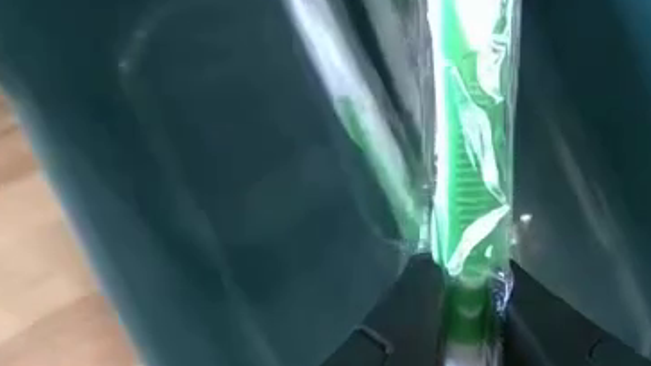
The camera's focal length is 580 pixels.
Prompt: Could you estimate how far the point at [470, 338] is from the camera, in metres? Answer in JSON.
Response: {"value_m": 0.096}

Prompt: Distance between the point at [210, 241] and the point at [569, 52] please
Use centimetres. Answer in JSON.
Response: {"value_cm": 11.0}

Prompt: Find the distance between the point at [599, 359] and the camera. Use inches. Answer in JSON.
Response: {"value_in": 2.5}

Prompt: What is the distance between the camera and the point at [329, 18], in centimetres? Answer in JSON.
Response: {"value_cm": 10.7}

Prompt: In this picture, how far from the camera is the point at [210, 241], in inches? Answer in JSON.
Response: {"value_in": 6.2}

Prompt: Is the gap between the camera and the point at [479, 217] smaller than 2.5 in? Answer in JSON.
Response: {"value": false}

